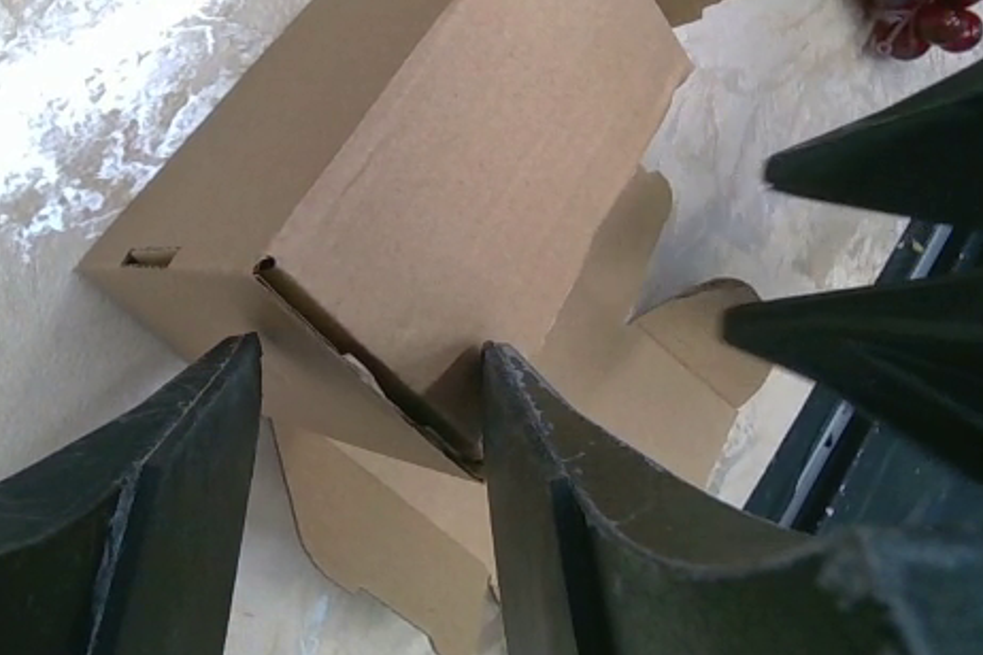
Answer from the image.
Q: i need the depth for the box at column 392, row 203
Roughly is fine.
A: Looks like 14 cm.
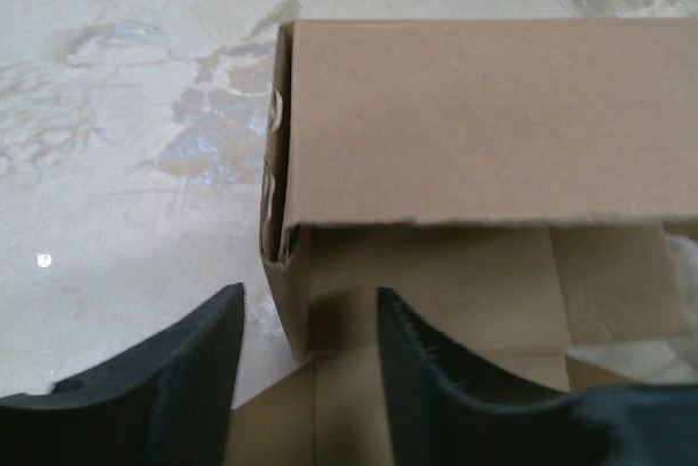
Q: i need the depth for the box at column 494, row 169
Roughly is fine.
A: Looks like 8 cm.
